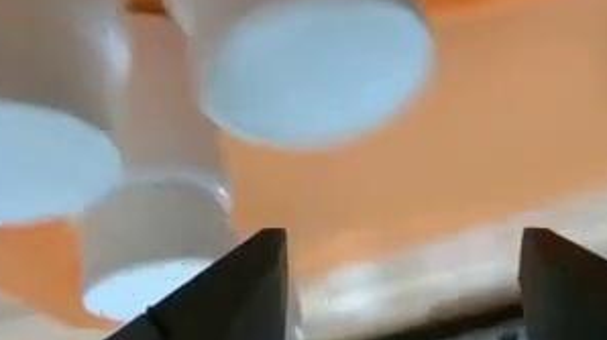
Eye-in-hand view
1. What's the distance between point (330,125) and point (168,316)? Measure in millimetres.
distance from point (330,125) to point (168,316) is roughly 48 mm
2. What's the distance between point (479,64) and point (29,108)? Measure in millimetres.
distance from point (479,64) to point (29,108) is roughly 175 mm
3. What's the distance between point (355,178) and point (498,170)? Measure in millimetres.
distance from point (355,178) to point (498,170) is roughly 75 mm
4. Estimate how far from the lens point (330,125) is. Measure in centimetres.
Along the camera's viewing axis, point (330,125) is 11.1 cm out.
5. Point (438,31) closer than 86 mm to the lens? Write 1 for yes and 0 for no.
0
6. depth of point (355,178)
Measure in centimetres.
The z-distance from the camera to point (355,178) is 28.7 cm.
